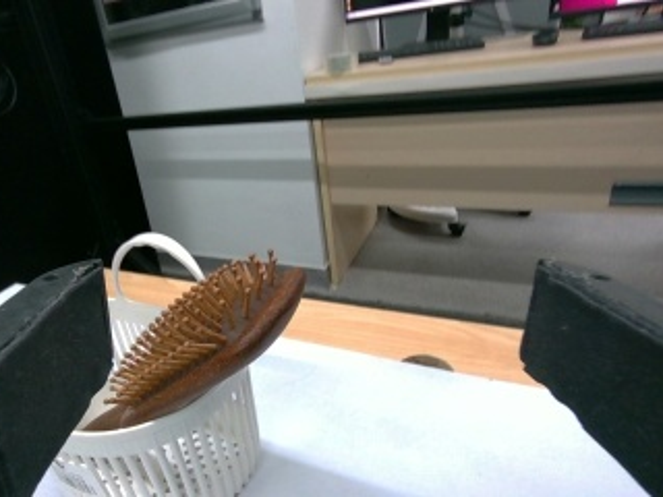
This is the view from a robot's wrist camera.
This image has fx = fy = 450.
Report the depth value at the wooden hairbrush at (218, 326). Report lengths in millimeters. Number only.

204

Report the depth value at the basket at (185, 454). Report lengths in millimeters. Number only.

249

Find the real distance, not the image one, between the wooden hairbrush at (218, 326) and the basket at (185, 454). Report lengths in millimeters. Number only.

94

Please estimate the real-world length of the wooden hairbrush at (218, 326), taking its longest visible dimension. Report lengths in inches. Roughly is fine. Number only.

5

